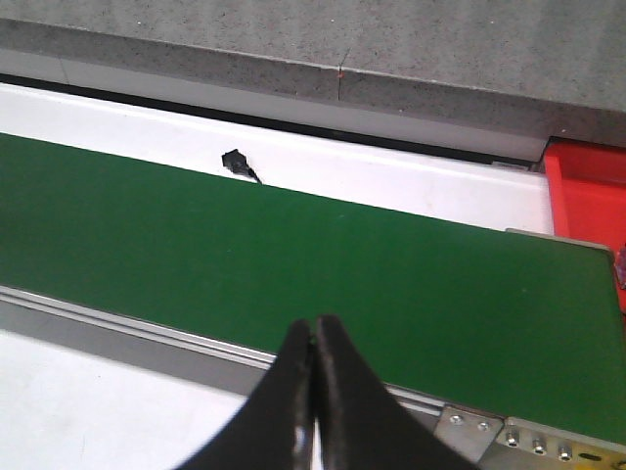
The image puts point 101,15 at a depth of 57cm.
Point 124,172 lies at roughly 41cm from the camera.
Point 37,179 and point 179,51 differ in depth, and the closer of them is point 37,179.
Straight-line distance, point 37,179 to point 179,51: 21cm.
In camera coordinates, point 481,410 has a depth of 27cm.
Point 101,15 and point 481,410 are 57cm apart.
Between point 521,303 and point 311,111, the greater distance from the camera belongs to point 311,111.
